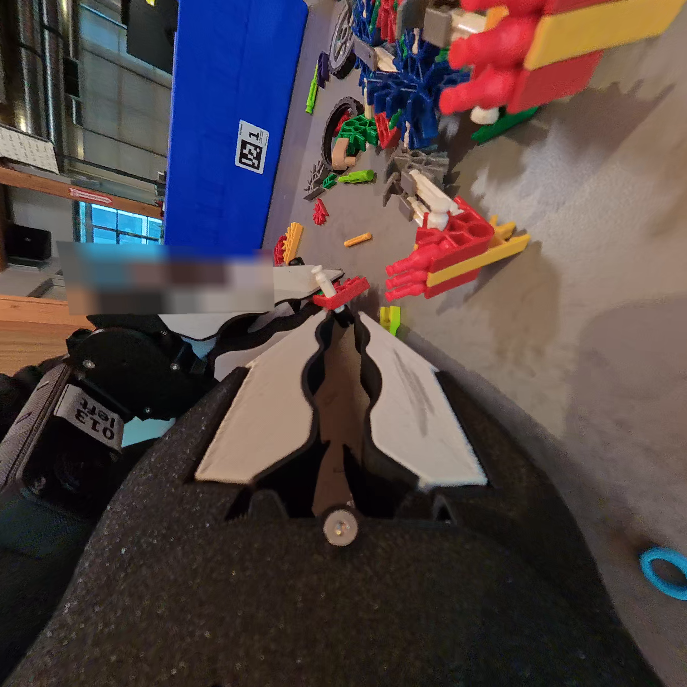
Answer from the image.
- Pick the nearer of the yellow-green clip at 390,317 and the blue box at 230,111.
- the yellow-green clip
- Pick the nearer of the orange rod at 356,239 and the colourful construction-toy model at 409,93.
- the colourful construction-toy model
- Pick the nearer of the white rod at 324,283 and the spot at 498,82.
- the spot at 498,82
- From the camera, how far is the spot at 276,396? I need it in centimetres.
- 8.4 centimetres
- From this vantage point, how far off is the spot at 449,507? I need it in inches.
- 2.3 inches
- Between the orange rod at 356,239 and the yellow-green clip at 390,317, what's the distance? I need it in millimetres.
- 63 millimetres
